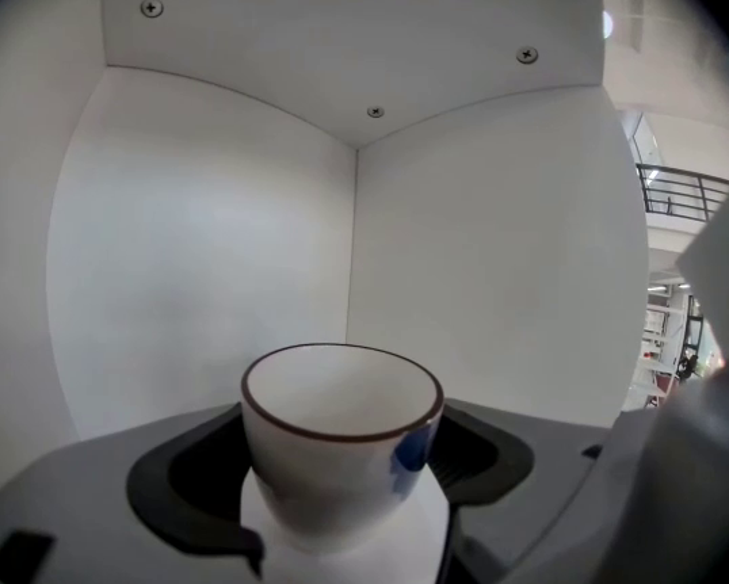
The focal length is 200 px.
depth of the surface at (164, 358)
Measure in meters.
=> 0.099 m
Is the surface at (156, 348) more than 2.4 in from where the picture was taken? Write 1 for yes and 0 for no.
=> 1
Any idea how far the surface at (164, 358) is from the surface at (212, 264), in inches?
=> 3.0 in
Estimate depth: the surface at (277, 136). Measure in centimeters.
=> 14.6 cm
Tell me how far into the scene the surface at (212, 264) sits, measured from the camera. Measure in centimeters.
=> 12.4 cm
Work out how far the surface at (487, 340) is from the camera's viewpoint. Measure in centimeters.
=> 13.5 cm
